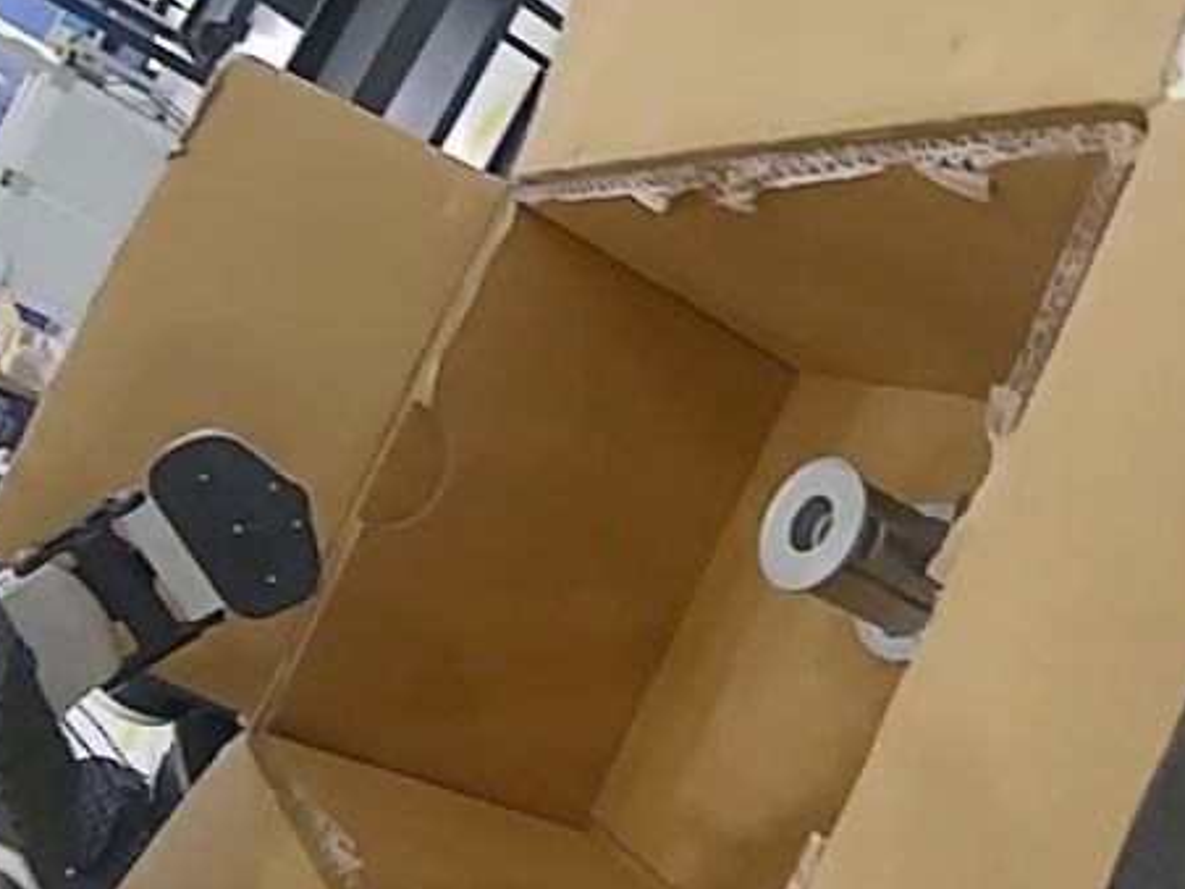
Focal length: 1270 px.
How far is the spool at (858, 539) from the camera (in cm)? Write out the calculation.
True size ~ 4.0 cm
Edge pixels: (825, 604), (884, 490)
Apparent size = sqrt((884 - 825)**2 + (604 - 490)**2) = 128 px
Depth = focal length * true size / apparent size = 1270 * 4.0 / 128 = 39.7 cm
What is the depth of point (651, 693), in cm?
54.3
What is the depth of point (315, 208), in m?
0.487
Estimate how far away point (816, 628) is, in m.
0.475
